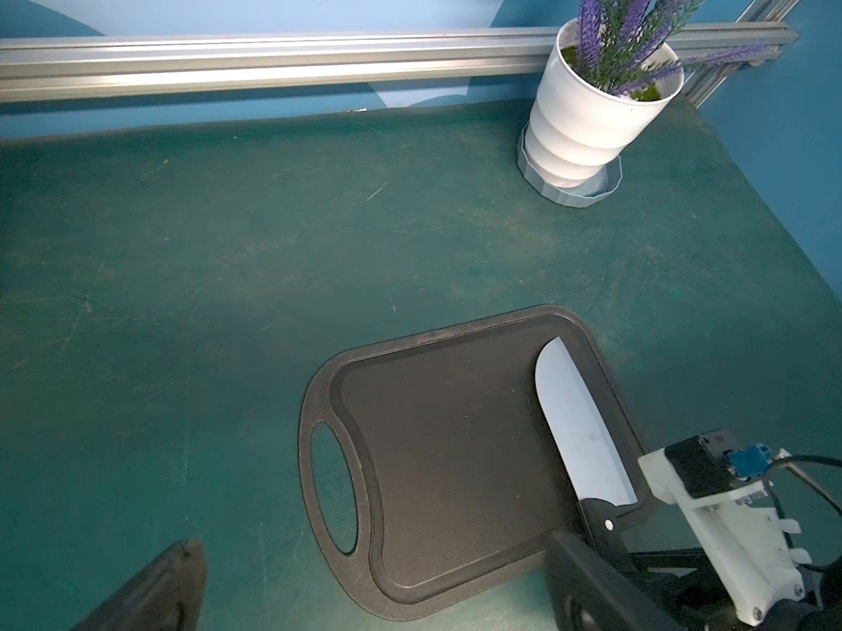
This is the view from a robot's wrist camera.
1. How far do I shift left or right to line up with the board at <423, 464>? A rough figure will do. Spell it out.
Thirty-nine millimetres to the right.
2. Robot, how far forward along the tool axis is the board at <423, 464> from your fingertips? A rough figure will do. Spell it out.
One hundred fifty-five millimetres.
